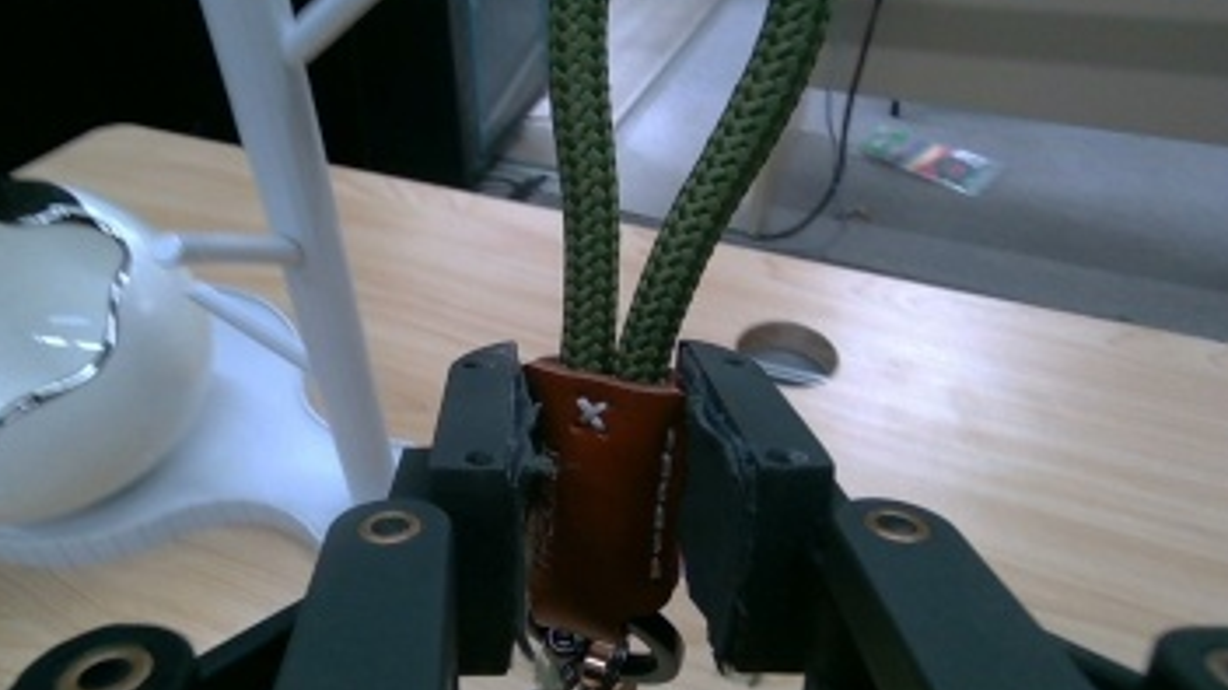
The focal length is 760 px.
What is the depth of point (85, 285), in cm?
31.9
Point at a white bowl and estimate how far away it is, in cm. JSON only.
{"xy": [12, 359], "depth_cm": 32.7}
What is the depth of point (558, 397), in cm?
9.2
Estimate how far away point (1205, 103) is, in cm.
116.4
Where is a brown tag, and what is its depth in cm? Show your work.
Pixel: (603, 509)
Edges: (605, 376), (605, 639)
Size in pixels = 639 - 376 = 263 px
Physical size ≈ 3.3 cm
Distance from the camera = focal length * physical size / size in pixels = 760 * 3.3 / 263 = 9.5 cm
